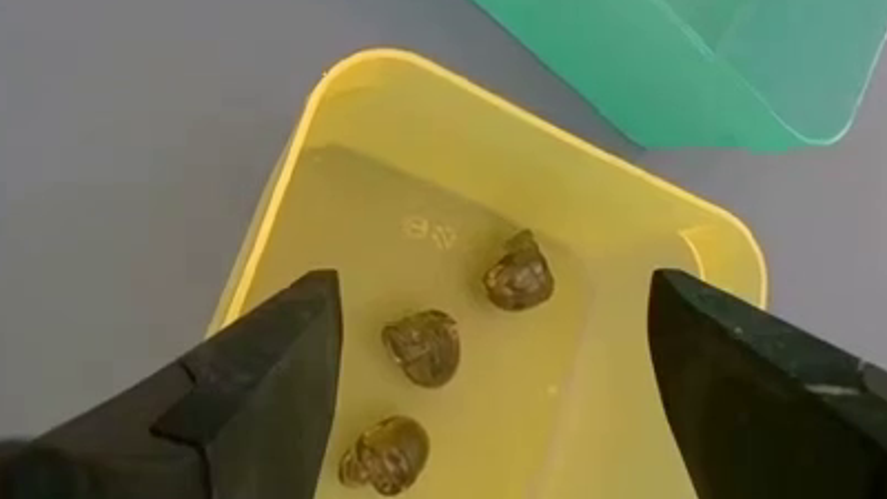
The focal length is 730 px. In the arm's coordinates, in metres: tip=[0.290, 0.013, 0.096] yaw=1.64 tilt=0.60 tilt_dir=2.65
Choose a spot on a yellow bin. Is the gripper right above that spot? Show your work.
Yellow bin: pixel (588, 426)
Spot straight below the gripper: (342, 303)
Offset right in the image ≈ 0.074 m
Offset up in the image ≈ -0.037 m
Image right, in the arm's axes = (cos(yaw), sin(yaw)) = (cos(1.64), sin(1.64)) = (-0.069, 0.998)
Image up, in the arm's axes = (-sin(yaw), cos(yaw)) = (-0.998, -0.069)
Move = offset right × image right + offset up × image up = 0.074 × (-0.069, 0.998) + (-0.037) × (-0.998, -0.069) = (0.032, 0.076) m
Goal = tip + move = (0.290, 0.013) + (0.032, 0.076) = (0.322, 0.089) m
Distance to move = √(0.032² + 0.076²) = 0.082 m
Lined up (within 0.02 m)? 0.082 ≥ 0.02, so no
